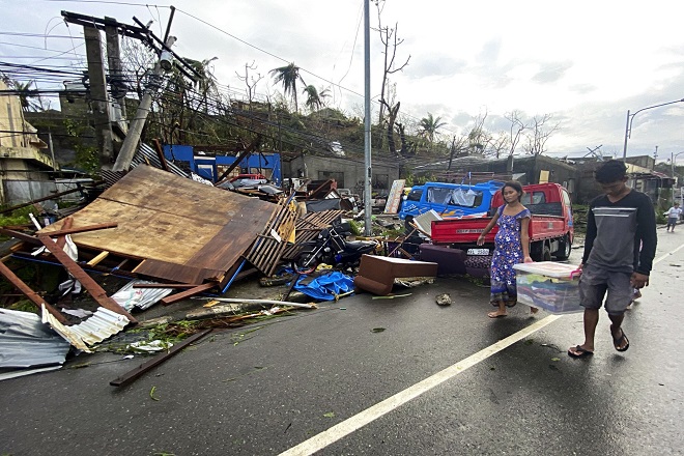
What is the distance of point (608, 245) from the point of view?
2797mm

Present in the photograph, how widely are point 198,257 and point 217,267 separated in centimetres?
49

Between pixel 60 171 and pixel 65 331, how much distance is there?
1455 cm

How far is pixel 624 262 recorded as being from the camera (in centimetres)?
273

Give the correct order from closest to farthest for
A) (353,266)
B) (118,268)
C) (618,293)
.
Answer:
(618,293) < (118,268) < (353,266)

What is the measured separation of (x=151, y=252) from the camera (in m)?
5.23

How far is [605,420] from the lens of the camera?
2105 mm

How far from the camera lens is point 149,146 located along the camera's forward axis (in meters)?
11.4

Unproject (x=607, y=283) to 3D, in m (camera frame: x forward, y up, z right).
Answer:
(2.88, -0.51, 2.43)

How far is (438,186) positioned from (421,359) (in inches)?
327

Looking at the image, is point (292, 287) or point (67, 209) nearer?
point (292, 287)

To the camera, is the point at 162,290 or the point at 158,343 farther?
the point at 162,290

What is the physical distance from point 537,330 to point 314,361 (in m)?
2.58

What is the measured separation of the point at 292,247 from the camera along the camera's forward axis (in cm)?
695

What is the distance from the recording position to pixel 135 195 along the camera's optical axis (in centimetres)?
681

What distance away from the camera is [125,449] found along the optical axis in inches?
76.2

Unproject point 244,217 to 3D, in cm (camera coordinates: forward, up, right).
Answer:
(683, 24, -212)

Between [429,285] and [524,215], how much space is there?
229cm

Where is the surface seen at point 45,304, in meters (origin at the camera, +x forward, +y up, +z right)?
(3.66, -0.89, -3.45)

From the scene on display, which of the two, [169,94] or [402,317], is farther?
[169,94]

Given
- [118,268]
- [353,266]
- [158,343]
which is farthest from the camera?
[353,266]

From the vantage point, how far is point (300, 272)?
6281 mm

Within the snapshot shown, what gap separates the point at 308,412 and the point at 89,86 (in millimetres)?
12107
